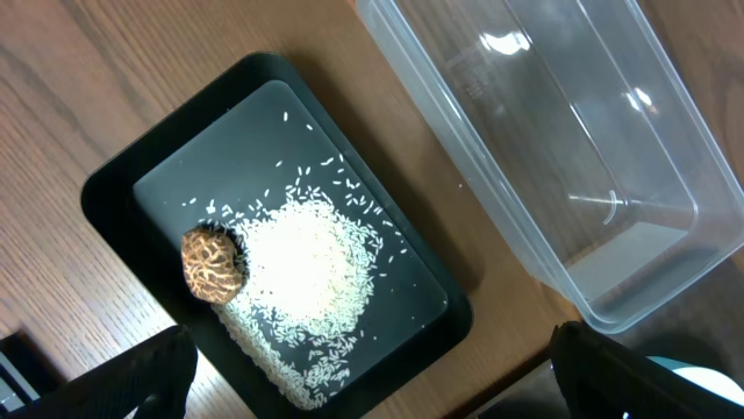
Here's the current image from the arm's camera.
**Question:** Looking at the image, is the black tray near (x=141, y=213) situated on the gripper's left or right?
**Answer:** Left

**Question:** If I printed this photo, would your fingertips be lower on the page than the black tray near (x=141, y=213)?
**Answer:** Yes

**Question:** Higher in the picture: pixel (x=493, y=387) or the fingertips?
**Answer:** The fingertips

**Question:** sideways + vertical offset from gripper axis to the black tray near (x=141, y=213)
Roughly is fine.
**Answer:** Left 20cm; down 7cm

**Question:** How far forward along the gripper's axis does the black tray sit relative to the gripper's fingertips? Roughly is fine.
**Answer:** 21cm

